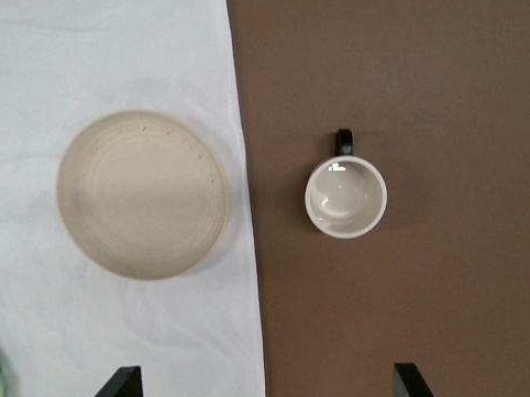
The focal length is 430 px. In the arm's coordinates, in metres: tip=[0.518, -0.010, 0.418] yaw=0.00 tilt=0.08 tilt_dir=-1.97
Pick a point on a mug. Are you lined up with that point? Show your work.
Mug: at (345, 188)
Going straight down, the gripper lands at: (295, 200)
Error right in the image ≈ 0.068 m
Error up in the image ≈ 0.017 m
Image right, in the arm's axes = (cos(yaw), sin(yaw)) = (cos(0.00), sin(0.00)) = (1.000, 0.000)
Image up, in the arm's axes = (-sin(yaw), cos(yaw)) = (0.000, 1.000)
Move = error right × image right + error up × image up = 0.068 × (1.000, 0.000) + 0.017 × (0.000, 1.000) = (0.068, 0.017) m
Target = tip + move = (0.518, -0.010) + (0.068, 0.017) = (0.586, 0.007) m
Distance to move = √(0.068² + 0.017²) = 0.070 m
Lined up (within 0.02 m)? 0.070 ≥ 0.02, so no
